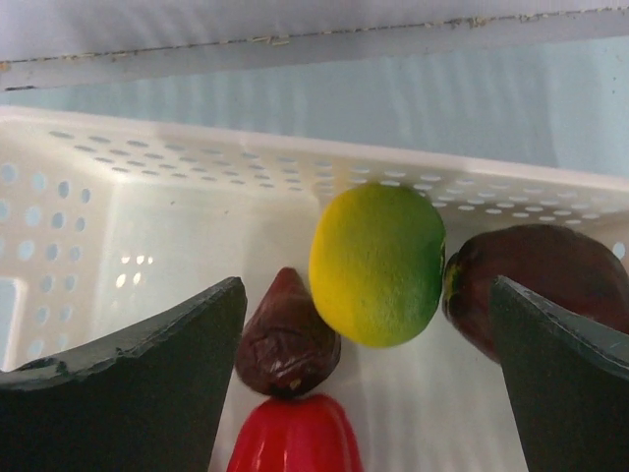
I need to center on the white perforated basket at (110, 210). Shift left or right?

left

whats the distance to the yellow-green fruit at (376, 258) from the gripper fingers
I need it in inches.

1.0 in

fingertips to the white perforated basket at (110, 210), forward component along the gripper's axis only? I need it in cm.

7.6 cm

